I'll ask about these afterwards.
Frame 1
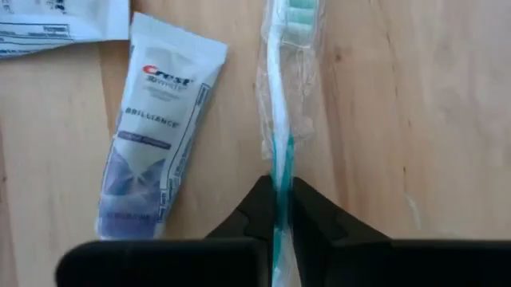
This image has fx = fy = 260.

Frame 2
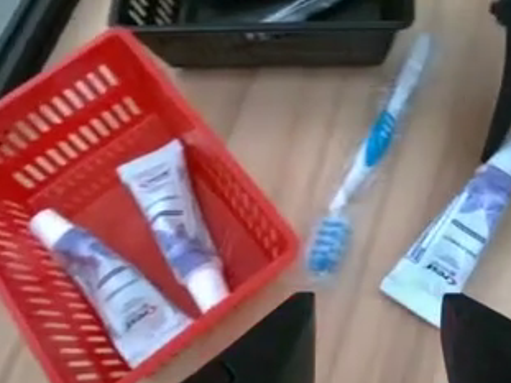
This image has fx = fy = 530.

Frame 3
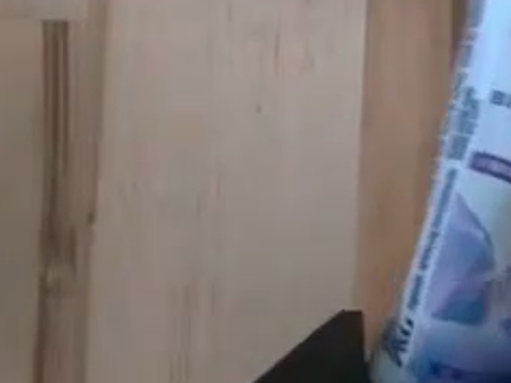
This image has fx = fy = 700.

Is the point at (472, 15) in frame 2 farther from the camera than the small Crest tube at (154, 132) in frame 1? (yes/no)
Yes.
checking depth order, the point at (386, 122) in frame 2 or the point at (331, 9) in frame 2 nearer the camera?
point at (386, 122) in frame 2
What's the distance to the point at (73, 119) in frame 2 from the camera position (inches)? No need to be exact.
12
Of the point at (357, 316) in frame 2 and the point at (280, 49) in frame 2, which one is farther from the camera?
point at (280, 49) in frame 2
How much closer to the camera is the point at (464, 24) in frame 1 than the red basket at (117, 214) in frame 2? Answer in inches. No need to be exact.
7
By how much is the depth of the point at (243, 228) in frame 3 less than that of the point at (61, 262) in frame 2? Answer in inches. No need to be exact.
6
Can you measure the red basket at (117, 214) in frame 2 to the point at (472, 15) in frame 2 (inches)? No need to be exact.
9
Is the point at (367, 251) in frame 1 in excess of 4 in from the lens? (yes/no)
No.
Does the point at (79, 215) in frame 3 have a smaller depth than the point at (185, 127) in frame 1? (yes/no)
No.
